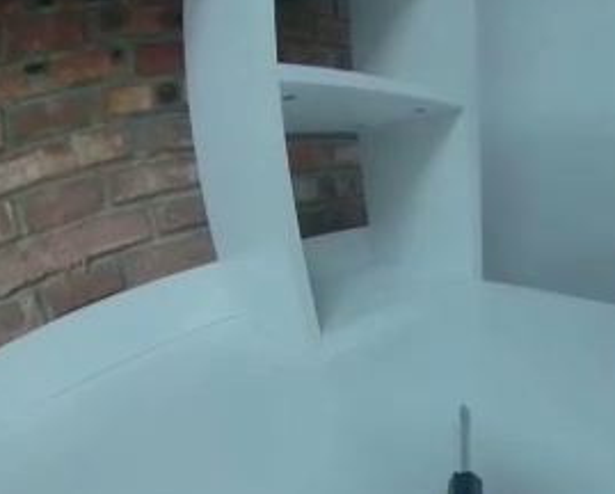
- point (504, 232) vs point (382, 259) farther: point (504, 232)
- distance camera to point (517, 360): 9 inches
- d(point (382, 259), point (517, 360)): 15 inches
